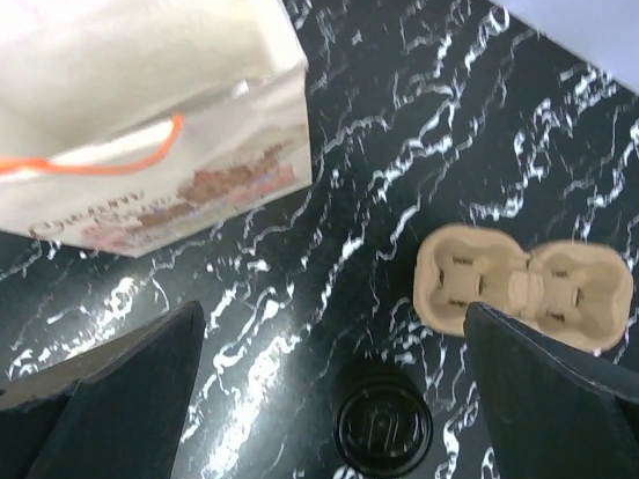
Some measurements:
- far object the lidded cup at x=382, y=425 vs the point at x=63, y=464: the lidded cup at x=382, y=425
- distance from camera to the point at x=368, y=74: 53 centimeters
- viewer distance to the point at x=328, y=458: 48 centimeters
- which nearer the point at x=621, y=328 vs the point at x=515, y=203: the point at x=621, y=328
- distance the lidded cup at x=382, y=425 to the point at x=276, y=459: 14 centimeters
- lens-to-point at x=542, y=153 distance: 52 centimeters
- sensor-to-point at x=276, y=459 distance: 48 centimeters
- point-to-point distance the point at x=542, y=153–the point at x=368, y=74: 22 centimeters
